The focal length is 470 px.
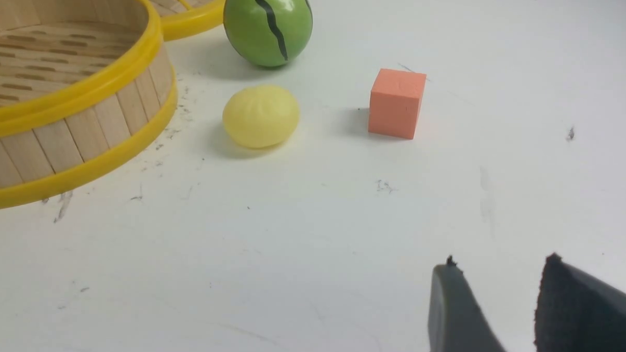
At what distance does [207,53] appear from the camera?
0.450 metres

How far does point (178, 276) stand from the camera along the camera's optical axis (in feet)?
0.845

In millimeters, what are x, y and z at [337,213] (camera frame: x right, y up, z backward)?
(15, -23, -289)

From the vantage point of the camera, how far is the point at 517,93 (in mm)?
380

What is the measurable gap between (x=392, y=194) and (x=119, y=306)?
170 mm

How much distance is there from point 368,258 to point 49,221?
19.6cm

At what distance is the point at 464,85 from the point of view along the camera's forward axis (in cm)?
39.2

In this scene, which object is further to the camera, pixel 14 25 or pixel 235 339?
pixel 14 25

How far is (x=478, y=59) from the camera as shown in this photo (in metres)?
0.422

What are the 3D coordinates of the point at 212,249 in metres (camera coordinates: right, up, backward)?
(-0.058, -0.043, -0.271)

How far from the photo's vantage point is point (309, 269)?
0.847 feet

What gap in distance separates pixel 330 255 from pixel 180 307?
0.277 feet

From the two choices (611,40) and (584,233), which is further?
(611,40)

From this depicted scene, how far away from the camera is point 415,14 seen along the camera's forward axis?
1.629ft

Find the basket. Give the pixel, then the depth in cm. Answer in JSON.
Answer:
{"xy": [77, 94], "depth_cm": 28.4}

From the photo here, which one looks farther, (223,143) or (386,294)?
(223,143)

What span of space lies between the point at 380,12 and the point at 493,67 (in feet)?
0.487

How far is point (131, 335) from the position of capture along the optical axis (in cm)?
23.2
